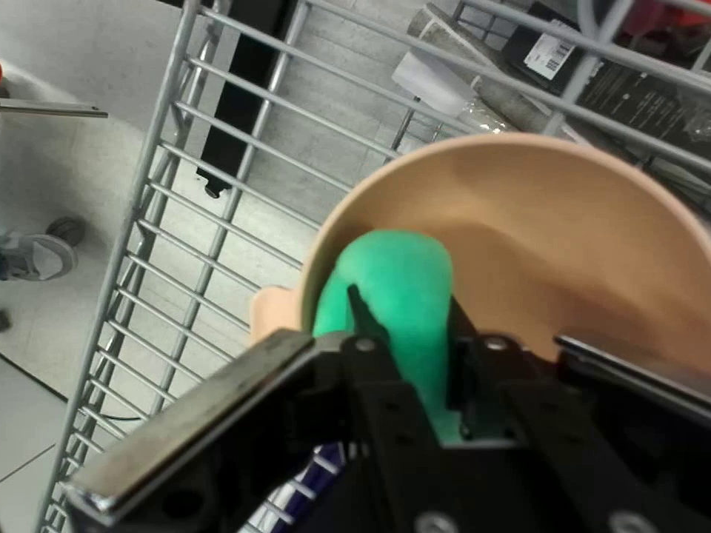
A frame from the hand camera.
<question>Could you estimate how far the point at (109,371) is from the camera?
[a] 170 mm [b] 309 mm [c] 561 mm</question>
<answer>[b]</answer>
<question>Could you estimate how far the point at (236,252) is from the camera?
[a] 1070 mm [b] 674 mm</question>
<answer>[a]</answer>
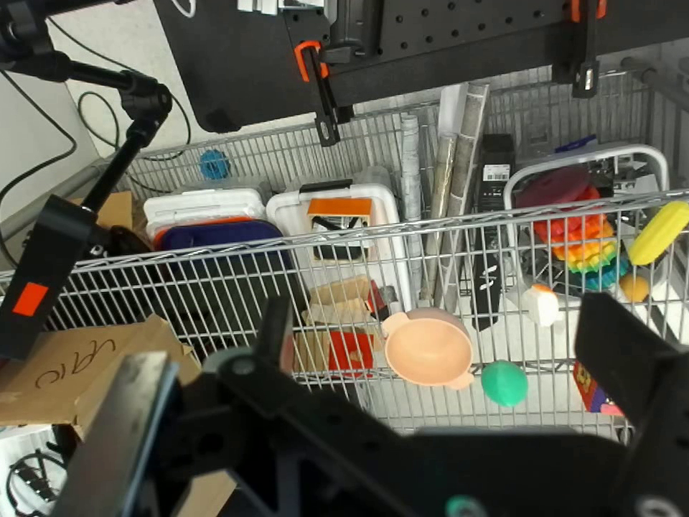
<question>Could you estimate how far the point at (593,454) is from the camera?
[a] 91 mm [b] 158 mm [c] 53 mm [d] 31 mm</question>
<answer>[a]</answer>
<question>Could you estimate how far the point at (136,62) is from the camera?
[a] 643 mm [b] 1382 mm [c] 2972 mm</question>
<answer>[b]</answer>
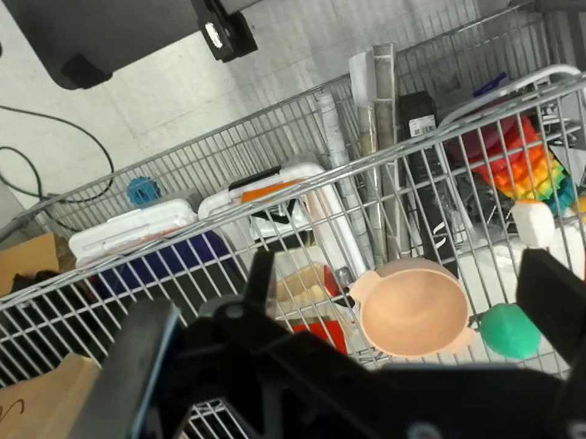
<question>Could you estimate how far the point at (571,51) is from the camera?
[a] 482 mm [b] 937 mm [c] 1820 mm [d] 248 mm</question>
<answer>[b]</answer>
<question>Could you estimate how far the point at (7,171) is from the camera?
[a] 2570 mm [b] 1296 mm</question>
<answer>[b]</answer>
